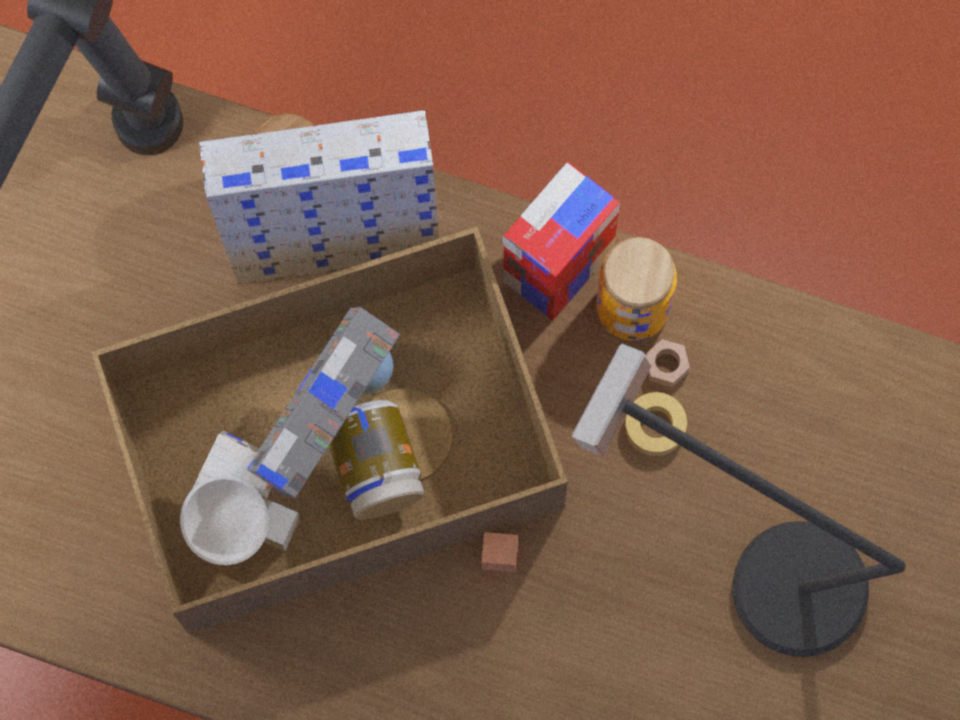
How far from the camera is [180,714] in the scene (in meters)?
3.216

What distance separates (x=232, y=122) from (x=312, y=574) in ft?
1.608

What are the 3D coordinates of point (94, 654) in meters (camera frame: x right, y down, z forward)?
(-0.367, 0.280, 2.520)

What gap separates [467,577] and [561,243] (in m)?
0.337

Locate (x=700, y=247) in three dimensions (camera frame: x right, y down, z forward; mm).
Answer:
(280, -143, 3357)

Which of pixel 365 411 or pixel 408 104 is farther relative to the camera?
pixel 408 104

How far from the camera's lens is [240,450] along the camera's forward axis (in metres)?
2.479

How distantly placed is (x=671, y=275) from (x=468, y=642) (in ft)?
1.307

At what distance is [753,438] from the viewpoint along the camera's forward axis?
2565mm

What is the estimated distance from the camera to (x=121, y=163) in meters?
2.643

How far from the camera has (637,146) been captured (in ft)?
11.129

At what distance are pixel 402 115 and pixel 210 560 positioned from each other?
45.5 cm

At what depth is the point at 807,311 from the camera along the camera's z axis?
8.519 ft

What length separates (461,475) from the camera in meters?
2.556

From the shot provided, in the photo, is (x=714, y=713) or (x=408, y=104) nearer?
(x=714, y=713)

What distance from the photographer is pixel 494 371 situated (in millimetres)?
2582

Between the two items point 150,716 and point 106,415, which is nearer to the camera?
point 106,415
